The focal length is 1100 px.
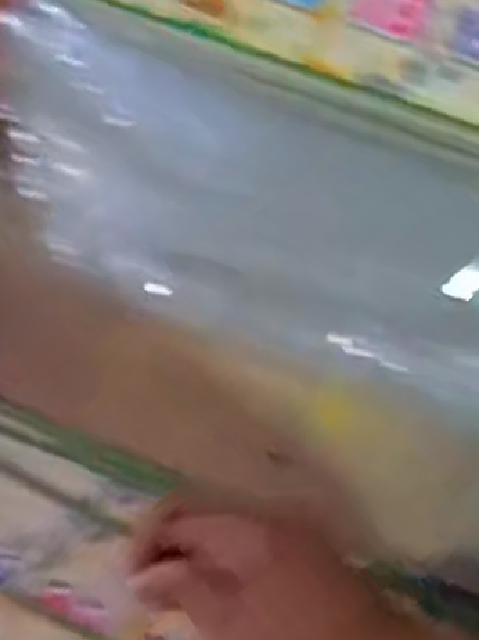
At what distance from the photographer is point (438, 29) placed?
51.3 cm

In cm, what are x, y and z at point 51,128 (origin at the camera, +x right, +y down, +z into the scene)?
(-10.4, -10.7, 60.8)

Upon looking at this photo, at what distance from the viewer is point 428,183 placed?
532mm

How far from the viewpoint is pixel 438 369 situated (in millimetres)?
612

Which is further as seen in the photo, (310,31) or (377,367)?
(377,367)

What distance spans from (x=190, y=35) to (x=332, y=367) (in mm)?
221

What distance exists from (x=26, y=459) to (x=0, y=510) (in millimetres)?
29

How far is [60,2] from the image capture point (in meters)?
0.54

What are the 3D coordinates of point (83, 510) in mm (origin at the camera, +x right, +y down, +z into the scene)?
(-77, 93, 564)

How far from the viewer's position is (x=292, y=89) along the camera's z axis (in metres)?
0.53

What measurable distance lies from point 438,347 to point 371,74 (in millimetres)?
171

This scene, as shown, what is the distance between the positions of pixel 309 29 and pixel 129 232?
0.19 m

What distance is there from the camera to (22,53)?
571mm

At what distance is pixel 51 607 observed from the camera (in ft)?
1.76

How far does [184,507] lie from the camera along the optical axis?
1.504ft

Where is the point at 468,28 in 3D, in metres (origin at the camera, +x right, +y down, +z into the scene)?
(0.111, -0.140, 0.514)

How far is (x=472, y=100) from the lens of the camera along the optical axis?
491 millimetres

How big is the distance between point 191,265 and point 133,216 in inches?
1.78

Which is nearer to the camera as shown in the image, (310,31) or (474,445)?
(310,31)

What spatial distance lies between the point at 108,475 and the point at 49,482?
0.097 feet

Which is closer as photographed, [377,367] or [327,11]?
[327,11]
